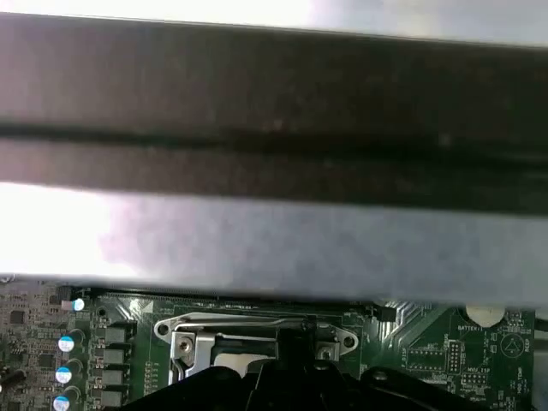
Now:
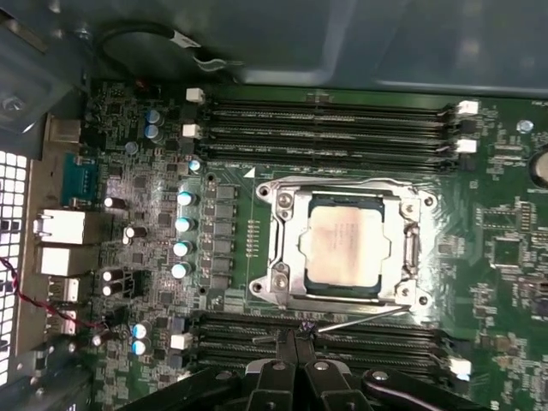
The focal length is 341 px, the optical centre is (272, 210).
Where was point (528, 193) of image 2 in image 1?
[458, 331]
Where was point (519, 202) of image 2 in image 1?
[447, 341]
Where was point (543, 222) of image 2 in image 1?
[472, 362]
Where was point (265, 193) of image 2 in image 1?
[164, 331]
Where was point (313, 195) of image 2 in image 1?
[217, 339]
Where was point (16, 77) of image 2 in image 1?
out of view
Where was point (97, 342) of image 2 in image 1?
out of view
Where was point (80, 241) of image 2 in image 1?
out of view
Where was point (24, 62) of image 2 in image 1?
out of view
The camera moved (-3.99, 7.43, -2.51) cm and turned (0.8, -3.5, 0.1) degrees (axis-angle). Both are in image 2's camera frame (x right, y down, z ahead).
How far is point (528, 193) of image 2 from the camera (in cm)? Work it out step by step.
Match in image 1: (458, 331)
Lens distortion: small
Without the rotation = (458, 331) rotated by (-0.8, 3.5, -0.1) degrees = (487, 341)
Shift in y = 341 - 193 = 148 px
Pixels from centre = 341 - 210 = 131 px
Depth = (focal length * move down - pixels from centre * move ahead) / shift = (341 * 7.43 - 131 * (-2.51)) / 148 = (2533.63 - (-328.81)) / 148 = 2862.44 / 148 = 19.3 cm
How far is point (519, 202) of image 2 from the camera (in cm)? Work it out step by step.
Match in image 1: (447, 341)
Lens distortion: small
Without the rotation = (447, 341) rotated by (-0.8, 3.5, -0.1) degrees = (476, 351)
Shift in y = 351 - 202 = 149 px
Pixels from centre = 351 - 210 = 141 px
Depth = (focal length * move down - pixels from centre * move ahead) / shift = (341 * 7.43 - 141 * (-2.51)) / 149 = (2533.63 - (-353.91)) / 149 = 2887.54 / 149 = 19.4 cm
